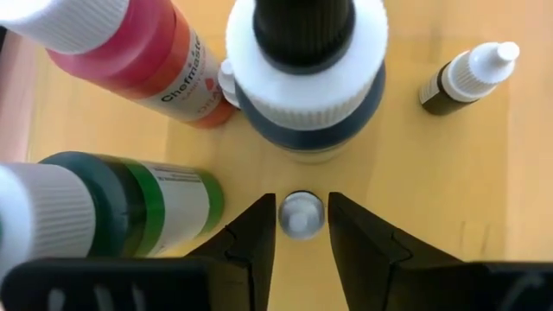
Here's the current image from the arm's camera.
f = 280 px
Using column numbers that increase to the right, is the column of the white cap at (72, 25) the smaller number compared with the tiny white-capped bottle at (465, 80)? Yes
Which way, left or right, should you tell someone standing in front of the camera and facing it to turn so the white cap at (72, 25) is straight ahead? Right
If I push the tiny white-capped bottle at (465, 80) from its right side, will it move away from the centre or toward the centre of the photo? Toward the centre
